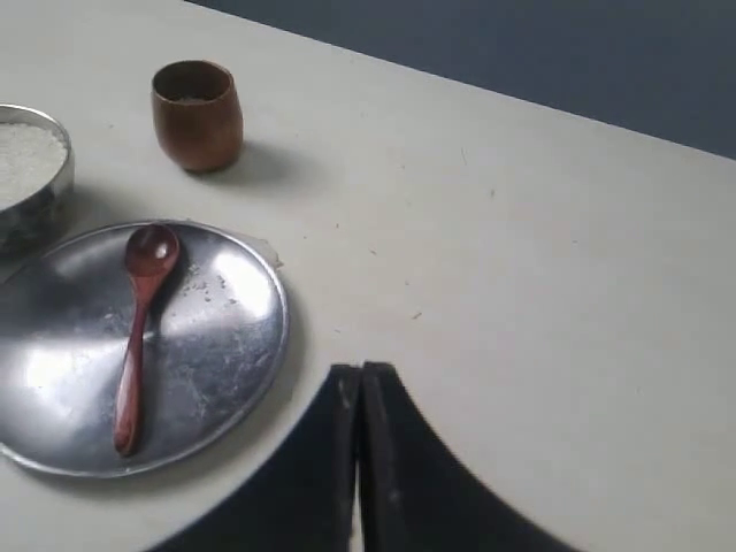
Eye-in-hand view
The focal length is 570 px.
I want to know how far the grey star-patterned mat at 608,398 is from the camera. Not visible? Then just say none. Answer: none
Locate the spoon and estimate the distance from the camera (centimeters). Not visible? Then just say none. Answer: 135,345, 37.4 centimeters
